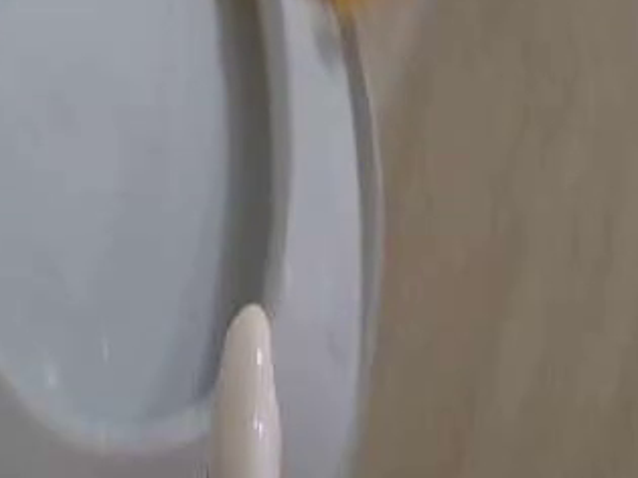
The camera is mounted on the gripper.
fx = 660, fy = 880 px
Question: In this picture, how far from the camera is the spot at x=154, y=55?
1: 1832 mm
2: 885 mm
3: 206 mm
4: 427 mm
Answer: 4

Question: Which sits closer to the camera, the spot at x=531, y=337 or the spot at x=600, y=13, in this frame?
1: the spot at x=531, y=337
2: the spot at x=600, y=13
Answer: 1

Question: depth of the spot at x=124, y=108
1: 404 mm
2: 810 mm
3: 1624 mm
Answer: 1

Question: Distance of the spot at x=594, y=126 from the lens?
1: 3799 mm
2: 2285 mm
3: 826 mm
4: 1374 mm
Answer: 3

